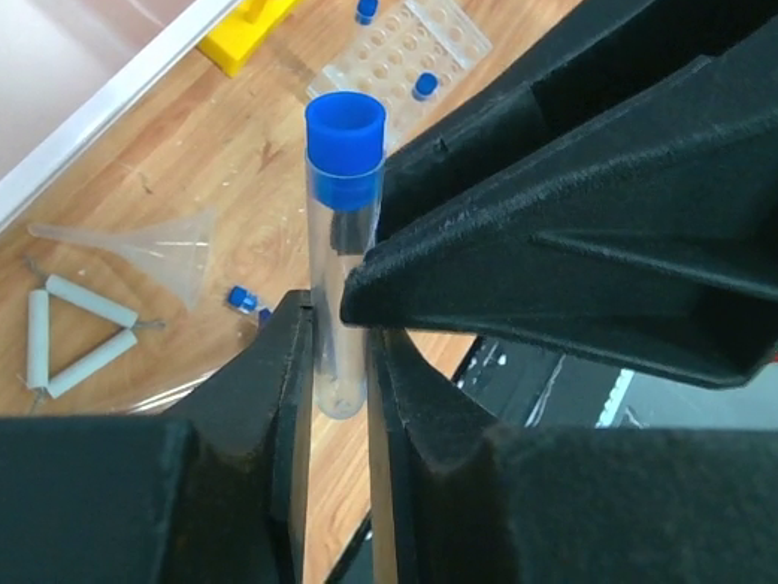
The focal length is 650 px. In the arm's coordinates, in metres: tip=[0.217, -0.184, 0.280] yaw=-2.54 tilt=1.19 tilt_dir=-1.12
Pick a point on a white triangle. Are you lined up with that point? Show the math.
White triangle: pixel (91, 302)
Spot straight below the gripper: (341, 312)
Gap right in the picture: about -0.057 m
Gap up in the picture: about 0.040 m
Picture right, in the arm's axes = (cos(yaw), sin(yaw)) = (cos(-2.54), sin(-2.54)) = (-0.824, -0.566)
Picture up, in the arm's axes = (-sin(yaw), cos(yaw)) = (0.566, -0.824)
Move = gap right * picture right + gap up * picture up = -0.057 * (-0.824, -0.566) + 0.040 * (0.566, -0.824) = (0.070, -0.001) m
Goal = tip + move = (0.217, -0.184) + (0.070, -0.001) = (0.287, -0.185) m
Length of the move = sqrt(0.070^2 + (-0.001)^2) = 0.070 m
Lined up (within 0.02 m)? 0.070 >= 0.02, so no
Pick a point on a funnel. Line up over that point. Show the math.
Funnel: pixel (163, 241)
Spot straight below the gripper: (341, 312)
Gap right in the picture: about -0.020 m
Gap up in the picture: about 0.084 m
Picture right, in the arm's axes = (cos(yaw), sin(yaw)) = (cos(-2.54), sin(-2.54)) = (-0.824, -0.566)
Picture up, in the arm's axes = (-sin(yaw), cos(yaw)) = (0.566, -0.824)
Move = gap right * picture right + gap up * picture up = -0.020 * (-0.824, -0.566) + 0.084 * (0.566, -0.824) = (0.064, -0.058) m
Goal = tip + move = (0.217, -0.184) + (0.064, -0.058) = (0.281, -0.242) m
Length of the move = sqrt(0.064^2 + (-0.058)^2) = 0.086 m
Lined up already (within 0.02 m)? 0.086 >= 0.02, so no
